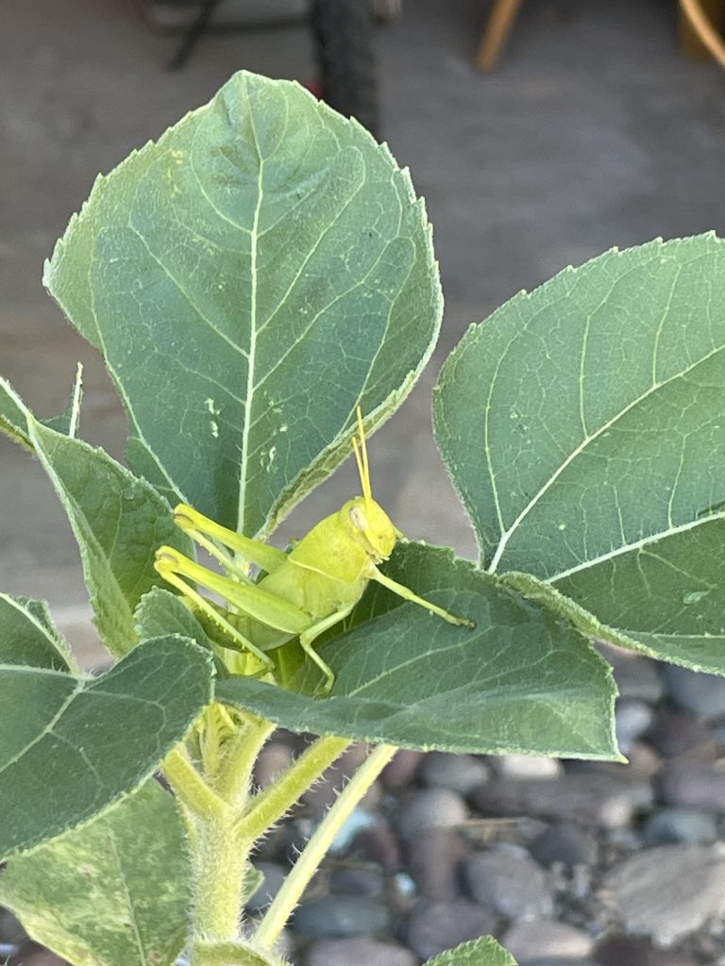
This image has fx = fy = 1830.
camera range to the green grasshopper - 0.315 m
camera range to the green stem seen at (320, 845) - 0.336 m
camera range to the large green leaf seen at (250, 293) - 0.314 m
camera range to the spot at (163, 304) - 0.314 m
